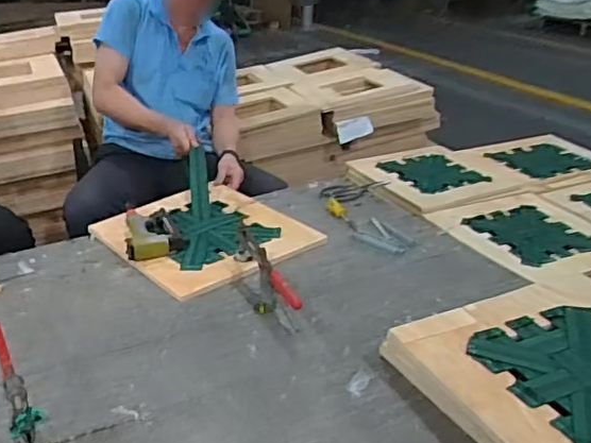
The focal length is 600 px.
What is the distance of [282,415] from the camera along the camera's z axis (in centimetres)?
90.9

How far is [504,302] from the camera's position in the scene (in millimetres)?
1108

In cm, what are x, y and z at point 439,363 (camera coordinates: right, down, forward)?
(21.4, 21.6, 92.3)

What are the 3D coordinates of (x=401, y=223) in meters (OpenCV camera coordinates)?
(0.250, 0.010, 1.515)

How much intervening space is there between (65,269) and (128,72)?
75.6 centimetres

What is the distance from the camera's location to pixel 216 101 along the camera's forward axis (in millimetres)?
1987

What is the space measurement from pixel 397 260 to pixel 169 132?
0.77m

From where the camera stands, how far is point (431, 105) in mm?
2632

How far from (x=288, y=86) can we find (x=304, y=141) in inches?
18.46

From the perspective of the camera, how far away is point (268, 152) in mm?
2604

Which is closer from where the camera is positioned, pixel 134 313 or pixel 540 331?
pixel 540 331

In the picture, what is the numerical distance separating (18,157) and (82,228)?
2.502 ft

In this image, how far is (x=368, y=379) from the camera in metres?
0.98

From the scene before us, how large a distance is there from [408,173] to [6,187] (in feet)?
4.69

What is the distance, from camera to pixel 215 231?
142.9cm

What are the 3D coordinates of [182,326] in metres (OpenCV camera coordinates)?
(-0.216, 0.199, 1.116)

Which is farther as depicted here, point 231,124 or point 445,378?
point 231,124

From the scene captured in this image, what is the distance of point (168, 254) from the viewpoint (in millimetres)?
1324

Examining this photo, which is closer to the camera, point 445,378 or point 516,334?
point 445,378

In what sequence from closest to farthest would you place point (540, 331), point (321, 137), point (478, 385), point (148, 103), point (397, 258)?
1. point (478, 385)
2. point (540, 331)
3. point (397, 258)
4. point (148, 103)
5. point (321, 137)

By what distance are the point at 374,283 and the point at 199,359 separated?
447mm

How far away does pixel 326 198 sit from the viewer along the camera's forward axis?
5.367 feet

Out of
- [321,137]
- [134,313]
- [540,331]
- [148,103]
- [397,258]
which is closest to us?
[540,331]
